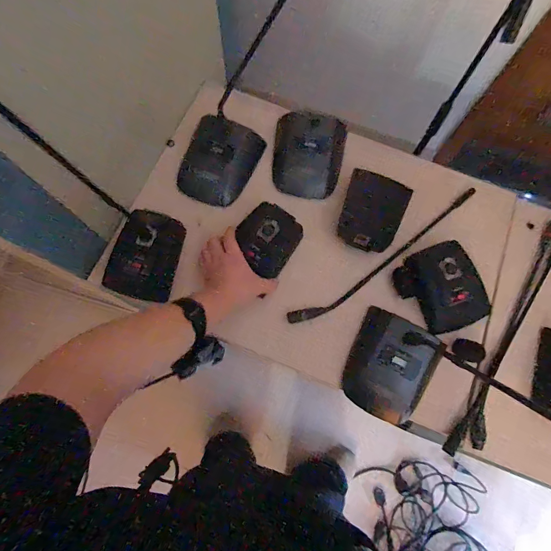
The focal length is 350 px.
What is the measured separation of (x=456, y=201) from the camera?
62.3 cm

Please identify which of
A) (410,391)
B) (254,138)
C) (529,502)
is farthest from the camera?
(529,502)

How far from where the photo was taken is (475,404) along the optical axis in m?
0.525

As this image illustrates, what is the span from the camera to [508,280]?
23.21 inches

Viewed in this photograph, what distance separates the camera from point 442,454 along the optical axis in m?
1.161

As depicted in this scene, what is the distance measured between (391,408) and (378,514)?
32.95 inches

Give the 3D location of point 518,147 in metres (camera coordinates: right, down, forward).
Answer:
(0.580, -0.305, 0.842)

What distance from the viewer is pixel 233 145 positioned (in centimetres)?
58.6

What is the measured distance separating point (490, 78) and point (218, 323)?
993 millimetres

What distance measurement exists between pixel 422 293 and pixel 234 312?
0.300m

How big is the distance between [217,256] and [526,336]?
0.506m

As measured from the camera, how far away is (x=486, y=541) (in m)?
1.289

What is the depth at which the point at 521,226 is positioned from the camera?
621mm

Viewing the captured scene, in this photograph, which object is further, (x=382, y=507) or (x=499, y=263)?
(x=382, y=507)

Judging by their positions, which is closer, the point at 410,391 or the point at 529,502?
the point at 410,391

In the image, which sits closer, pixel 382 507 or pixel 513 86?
pixel 513 86

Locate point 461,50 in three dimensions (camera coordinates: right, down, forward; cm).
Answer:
(44.3, -53.6, 84.1)

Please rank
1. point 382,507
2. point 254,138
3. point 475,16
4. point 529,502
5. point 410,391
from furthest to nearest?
point 529,502 → point 382,507 → point 475,16 → point 254,138 → point 410,391

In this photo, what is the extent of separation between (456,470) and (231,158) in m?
1.172

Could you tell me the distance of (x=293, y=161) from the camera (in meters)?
0.612

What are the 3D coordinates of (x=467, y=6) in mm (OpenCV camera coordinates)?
(427, -599, 785)

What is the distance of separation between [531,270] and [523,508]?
117.1 centimetres

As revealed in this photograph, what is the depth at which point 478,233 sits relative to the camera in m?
0.615
